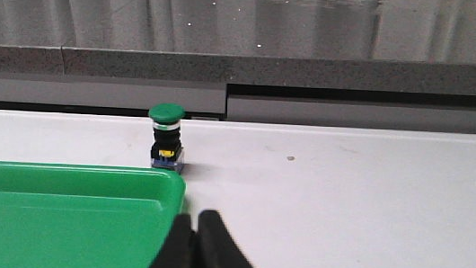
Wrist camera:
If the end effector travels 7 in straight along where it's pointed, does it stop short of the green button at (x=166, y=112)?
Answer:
Yes.
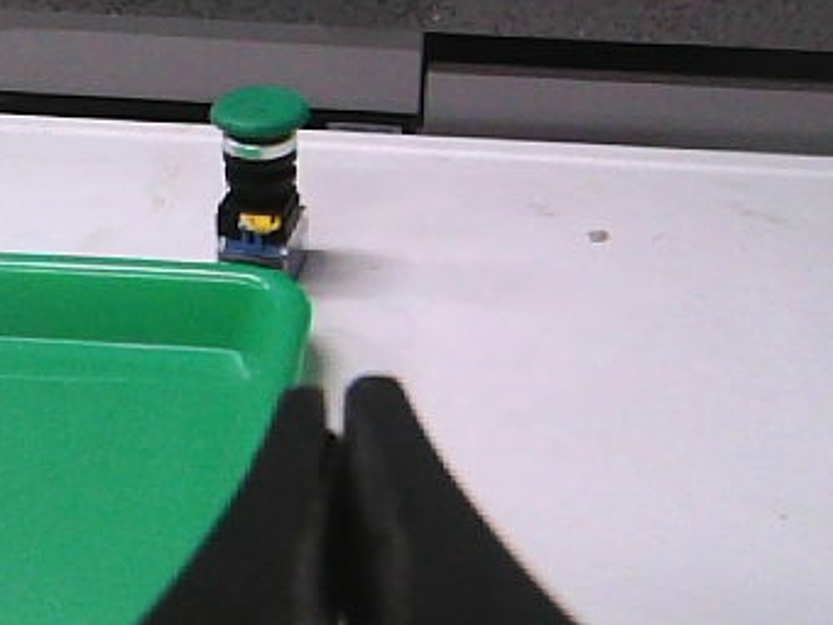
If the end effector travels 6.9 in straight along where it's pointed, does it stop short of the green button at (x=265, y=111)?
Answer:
Yes.
